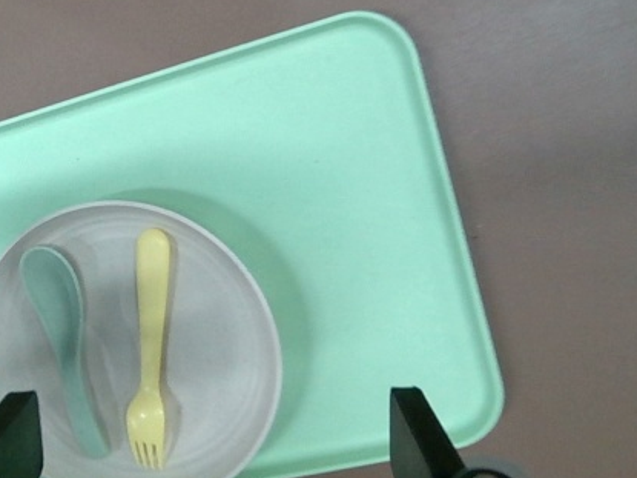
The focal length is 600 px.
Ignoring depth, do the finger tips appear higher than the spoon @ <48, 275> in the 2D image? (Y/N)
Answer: N.
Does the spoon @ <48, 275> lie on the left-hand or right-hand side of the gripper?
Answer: Hmm, left.
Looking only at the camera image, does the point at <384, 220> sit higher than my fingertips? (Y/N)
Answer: Y.
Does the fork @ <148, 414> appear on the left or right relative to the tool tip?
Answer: I'd say left.
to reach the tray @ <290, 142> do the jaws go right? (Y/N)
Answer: Y
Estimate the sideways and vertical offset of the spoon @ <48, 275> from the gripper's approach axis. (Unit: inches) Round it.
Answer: Go 5 inches to the left and 1 inch down.
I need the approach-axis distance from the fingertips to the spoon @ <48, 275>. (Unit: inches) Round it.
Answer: About 8 inches.
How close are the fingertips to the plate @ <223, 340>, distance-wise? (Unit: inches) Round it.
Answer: It's 8 inches.
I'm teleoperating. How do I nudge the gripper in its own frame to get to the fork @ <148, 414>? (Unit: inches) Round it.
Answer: The TCP reaches the fork @ <148, 414> after a tool-frame translation of 2 inches to the left, 4 inches down and 8 inches forward.
